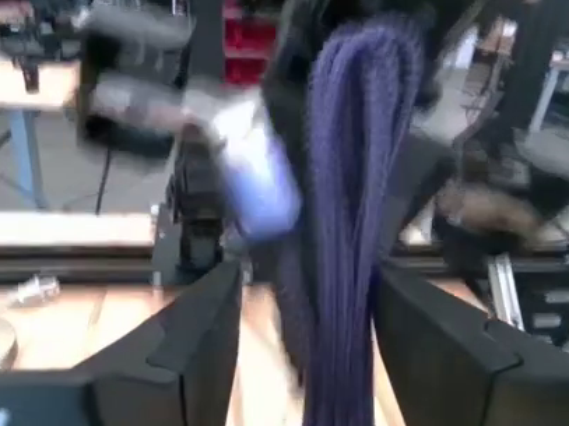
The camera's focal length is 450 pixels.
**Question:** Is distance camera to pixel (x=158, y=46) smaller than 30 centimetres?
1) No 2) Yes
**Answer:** 2) Yes

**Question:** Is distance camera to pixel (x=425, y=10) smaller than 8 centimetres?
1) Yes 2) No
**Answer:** 2) No

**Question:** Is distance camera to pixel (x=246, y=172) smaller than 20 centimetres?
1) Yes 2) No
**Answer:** 1) Yes

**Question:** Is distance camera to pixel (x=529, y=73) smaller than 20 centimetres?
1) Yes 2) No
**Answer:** 2) No

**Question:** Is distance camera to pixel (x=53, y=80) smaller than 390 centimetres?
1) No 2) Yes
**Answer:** 2) Yes

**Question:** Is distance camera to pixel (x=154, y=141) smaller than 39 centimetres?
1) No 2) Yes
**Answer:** 2) Yes

